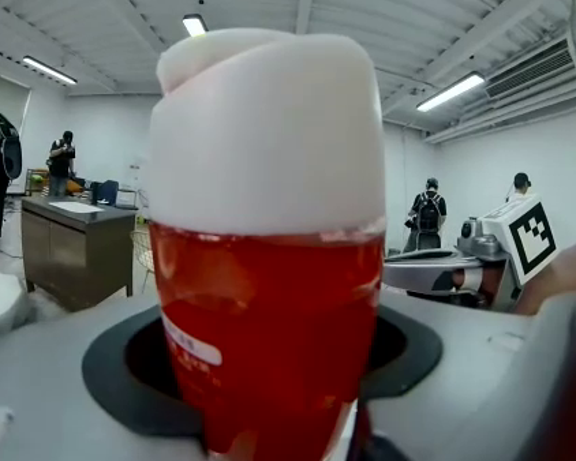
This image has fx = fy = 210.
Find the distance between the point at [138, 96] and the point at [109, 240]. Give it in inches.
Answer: Looks like 149.6 inches.
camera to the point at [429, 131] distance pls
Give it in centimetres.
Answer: Close to 335.8 centimetres.
